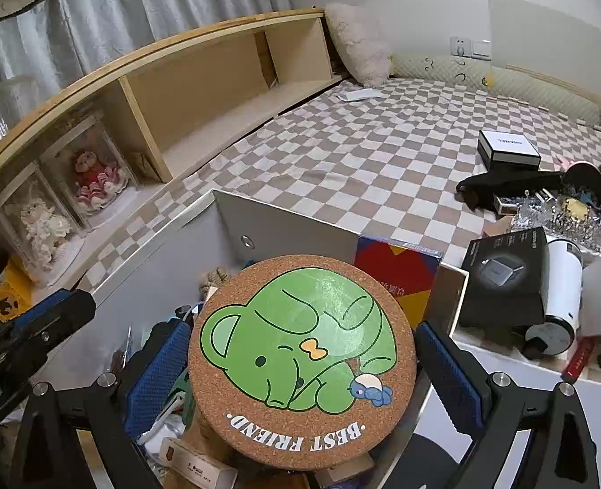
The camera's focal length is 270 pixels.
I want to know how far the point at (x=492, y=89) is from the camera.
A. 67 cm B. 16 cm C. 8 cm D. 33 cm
A.
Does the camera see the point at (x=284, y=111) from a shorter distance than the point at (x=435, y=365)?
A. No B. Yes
A.
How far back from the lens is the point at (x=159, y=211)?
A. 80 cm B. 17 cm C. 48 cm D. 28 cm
C.
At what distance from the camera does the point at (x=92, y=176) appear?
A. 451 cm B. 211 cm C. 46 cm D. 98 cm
C.
